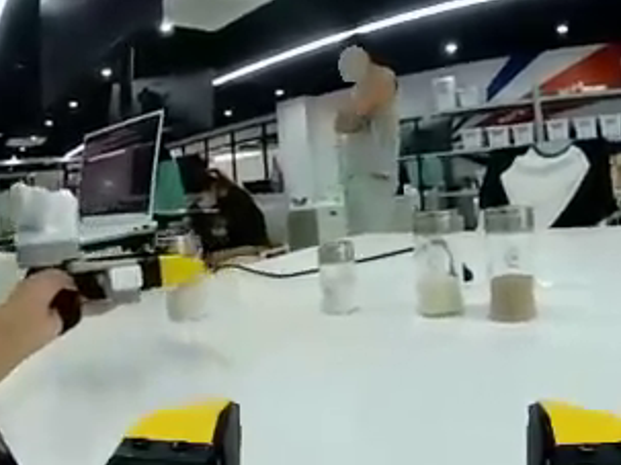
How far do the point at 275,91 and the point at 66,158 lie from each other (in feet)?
10.151

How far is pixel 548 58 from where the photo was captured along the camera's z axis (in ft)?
15.075

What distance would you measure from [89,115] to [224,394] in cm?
560.4

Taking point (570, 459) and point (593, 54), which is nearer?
point (570, 459)

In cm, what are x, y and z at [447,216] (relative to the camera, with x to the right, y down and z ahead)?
(15.3, -1.8, 46.5)

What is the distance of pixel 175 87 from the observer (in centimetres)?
212.5

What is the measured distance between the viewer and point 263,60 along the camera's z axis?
5.083 m

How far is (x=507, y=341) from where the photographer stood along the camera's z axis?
37.5 cm

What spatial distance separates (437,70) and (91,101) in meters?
4.717

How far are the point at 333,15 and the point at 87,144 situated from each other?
3.995m

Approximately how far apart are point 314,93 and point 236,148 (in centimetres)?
133.5

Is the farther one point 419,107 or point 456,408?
point 419,107

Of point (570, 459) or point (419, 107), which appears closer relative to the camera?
point (570, 459)

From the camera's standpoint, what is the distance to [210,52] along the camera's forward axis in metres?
4.953

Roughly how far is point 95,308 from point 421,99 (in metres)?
5.871

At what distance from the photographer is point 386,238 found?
1226 millimetres

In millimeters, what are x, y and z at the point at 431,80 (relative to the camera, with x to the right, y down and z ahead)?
(1633, -2112, 5553)

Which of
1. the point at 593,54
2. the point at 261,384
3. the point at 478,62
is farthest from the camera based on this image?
the point at 478,62

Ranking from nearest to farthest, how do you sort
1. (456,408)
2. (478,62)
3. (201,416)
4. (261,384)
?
(201,416) → (456,408) → (261,384) → (478,62)

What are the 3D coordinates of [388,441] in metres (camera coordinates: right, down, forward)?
(0.045, 0.134, 0.249)

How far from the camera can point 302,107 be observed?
5.735 m

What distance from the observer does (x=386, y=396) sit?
31.3 centimetres

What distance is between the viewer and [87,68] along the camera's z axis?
0.888 meters
